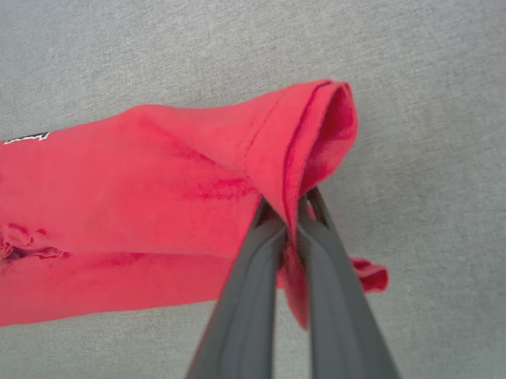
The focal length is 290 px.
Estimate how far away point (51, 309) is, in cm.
23.1
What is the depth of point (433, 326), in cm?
16.5
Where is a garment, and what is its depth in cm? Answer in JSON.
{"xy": [85, 218], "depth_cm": 21.7}
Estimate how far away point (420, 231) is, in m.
0.169
